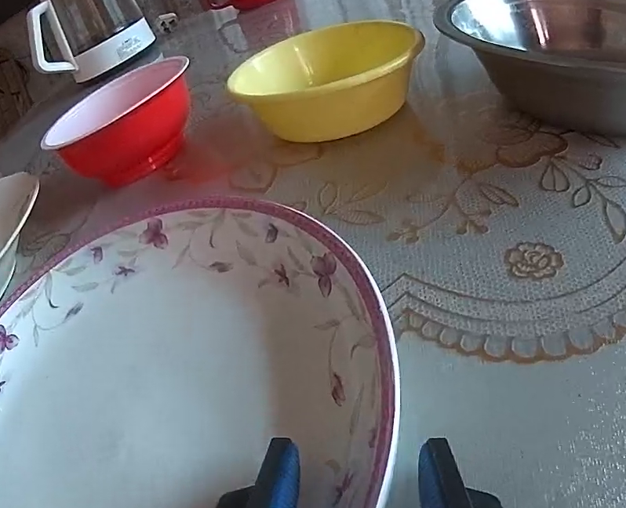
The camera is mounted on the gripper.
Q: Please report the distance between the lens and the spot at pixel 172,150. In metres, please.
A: 0.314 metres
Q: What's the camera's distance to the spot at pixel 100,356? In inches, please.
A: 7.3 inches
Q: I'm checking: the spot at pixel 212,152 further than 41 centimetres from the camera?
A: no
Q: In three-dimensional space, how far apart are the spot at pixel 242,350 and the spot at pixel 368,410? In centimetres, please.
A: 6.1 centimetres
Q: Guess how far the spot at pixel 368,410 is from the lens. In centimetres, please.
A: 11.8 centimetres
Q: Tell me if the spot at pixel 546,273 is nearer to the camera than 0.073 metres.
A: no
